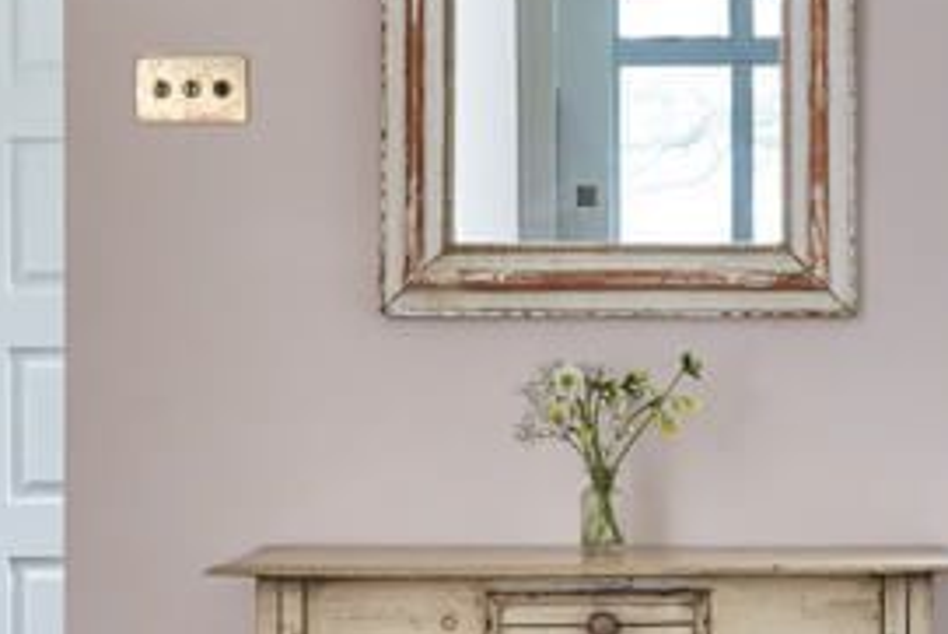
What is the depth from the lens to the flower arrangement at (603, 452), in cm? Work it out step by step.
Edge pixels: (601, 364), (601, 549)
Physical span across the line of sight ≈ 22.8 cm
Span in pixels = 549 - 364 = 185 px
Focal length ≈ 2370 px
Distance from the camera = focal length · physical span / span in pixels = 2370 · 22.8 / 185 = 292.1 cm
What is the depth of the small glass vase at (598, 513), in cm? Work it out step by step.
Edge pixels: (600, 474), (599, 552)
Physical span across the line of sight ≈ 9.5 cm
Span in pixels = √((600 - 599)² + (552 - 474)²) = 78 px
Distance from the camera = focal length · physical span / span in pixels = 2370 · 9.5 / 78 = 288.7 cm
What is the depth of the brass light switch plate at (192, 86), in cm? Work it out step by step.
Edge pixels: (134, 90), (250, 90)
Physical span across the line of sight ≈ 14.7 cm
Span in pixels = 250 - 134 = 116 px
Distance from the camera = focal length · physical span / span in pixels = 2370 · 14.7 / 116 = 300.3 cm
